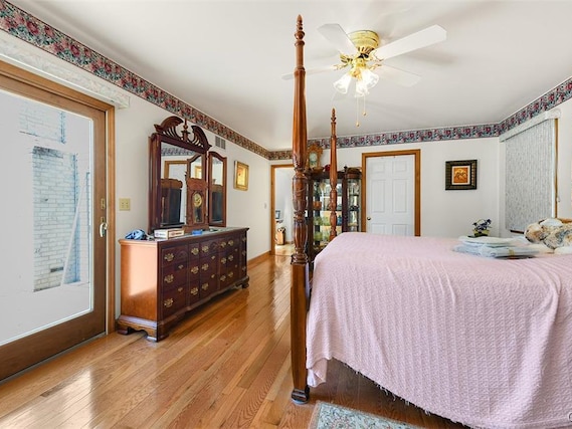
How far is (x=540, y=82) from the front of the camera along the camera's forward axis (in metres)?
2.75

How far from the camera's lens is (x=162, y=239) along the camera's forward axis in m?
2.27

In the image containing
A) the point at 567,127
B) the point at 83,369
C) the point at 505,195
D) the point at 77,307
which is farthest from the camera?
the point at 505,195

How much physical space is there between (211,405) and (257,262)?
11.4ft

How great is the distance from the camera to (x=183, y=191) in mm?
2873

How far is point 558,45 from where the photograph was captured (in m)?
2.09

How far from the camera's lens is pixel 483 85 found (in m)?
2.78

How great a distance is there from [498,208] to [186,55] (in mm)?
4743

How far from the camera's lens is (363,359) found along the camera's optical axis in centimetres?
136

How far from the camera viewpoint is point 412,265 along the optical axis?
4.48 ft

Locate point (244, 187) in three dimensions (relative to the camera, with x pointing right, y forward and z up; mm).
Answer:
(-707, 4504, 461)

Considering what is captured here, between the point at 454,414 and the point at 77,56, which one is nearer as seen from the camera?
the point at 454,414

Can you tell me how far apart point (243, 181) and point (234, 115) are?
47.9 inches

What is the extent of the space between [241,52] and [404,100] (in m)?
2.04

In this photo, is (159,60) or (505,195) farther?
(505,195)

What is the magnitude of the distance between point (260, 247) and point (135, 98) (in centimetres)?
336

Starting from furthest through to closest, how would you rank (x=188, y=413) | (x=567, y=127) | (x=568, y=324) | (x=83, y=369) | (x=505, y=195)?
(x=505, y=195) → (x=567, y=127) → (x=83, y=369) → (x=188, y=413) → (x=568, y=324)

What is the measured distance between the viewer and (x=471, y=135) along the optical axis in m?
4.19

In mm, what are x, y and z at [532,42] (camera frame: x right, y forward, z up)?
(1851, 2025, 1292)

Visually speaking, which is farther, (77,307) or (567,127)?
(567,127)

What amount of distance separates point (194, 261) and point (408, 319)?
2.01 m

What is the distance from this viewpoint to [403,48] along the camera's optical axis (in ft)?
5.67

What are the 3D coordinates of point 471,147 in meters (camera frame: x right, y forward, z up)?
(2.92, 4.21, 1.06)
